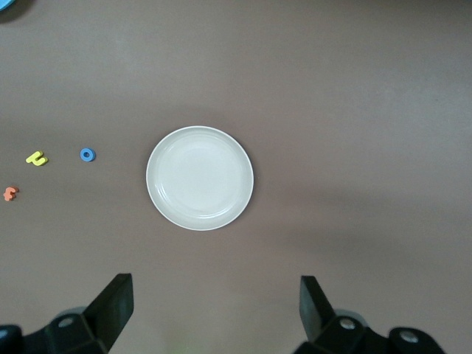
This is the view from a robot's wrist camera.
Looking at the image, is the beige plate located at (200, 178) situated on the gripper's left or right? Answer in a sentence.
To grasp the beige plate, the jaws have to slide left.
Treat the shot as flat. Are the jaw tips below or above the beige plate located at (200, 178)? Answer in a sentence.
In the shot, the jaw tips are below the beige plate located at (200, 178).
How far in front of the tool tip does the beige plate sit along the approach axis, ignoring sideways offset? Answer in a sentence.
In the pointing direction, the distance still to close between the jaws and the beige plate is 39.0 cm.
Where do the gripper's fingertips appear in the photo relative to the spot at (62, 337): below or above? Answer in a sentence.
The gripper's fingertips appear above the spot at (62, 337) in the photo.
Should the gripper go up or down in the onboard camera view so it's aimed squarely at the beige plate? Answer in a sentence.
In my own camera frame, to point at the beige plate I have to go up.
